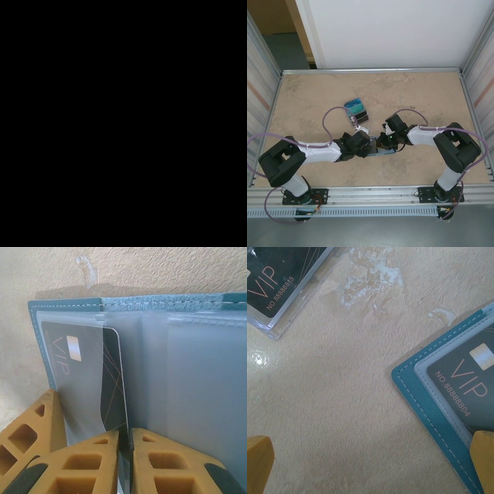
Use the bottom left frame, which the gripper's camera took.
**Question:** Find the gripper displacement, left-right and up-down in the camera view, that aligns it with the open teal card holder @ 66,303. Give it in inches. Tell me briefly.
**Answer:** Shift it 1.1 inches left and 2.0 inches up.

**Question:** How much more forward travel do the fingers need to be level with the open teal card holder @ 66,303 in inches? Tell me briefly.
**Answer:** Estimated 1.4 inches.

